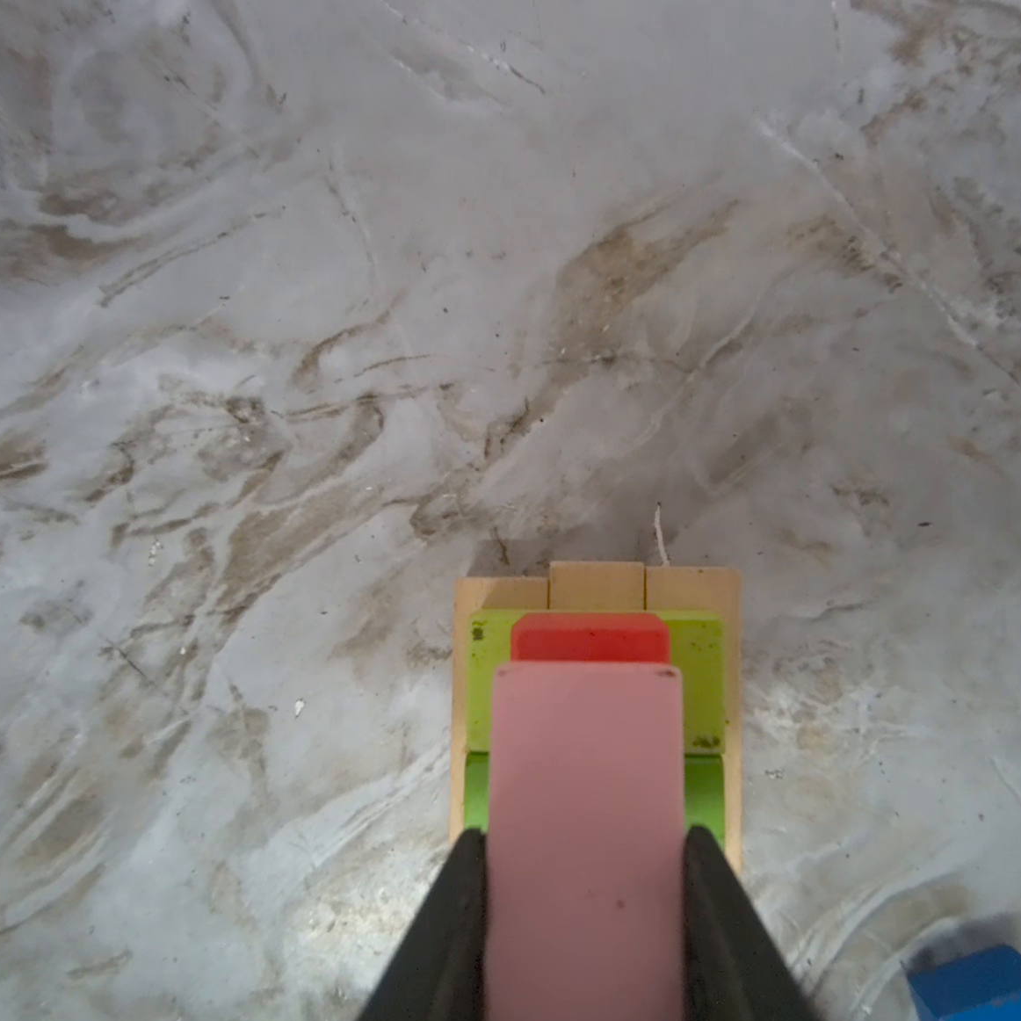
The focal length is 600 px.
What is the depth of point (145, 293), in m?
0.17
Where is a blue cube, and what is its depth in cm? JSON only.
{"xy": [981, 1001], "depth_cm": 14.8}
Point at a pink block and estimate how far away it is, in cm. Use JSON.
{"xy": [583, 968], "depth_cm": 8.3}
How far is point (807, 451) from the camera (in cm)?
16.8
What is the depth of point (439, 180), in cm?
17.4
